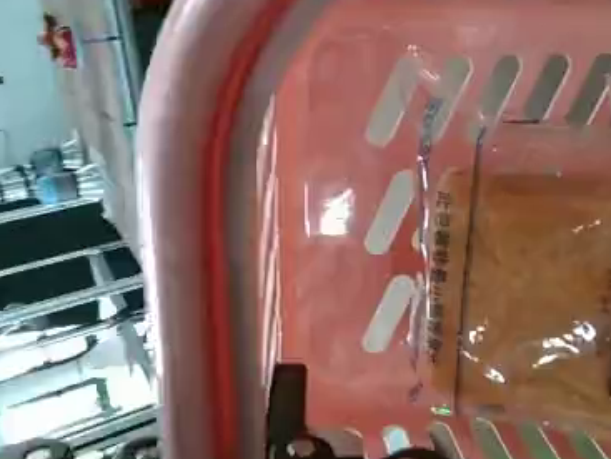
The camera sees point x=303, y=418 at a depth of 12.9 cm.
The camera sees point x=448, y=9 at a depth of 21.8 cm.
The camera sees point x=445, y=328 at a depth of 25.4 cm.
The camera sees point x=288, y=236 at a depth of 24.9 cm.
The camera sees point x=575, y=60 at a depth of 21.9 cm.
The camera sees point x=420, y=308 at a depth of 25.5 cm.
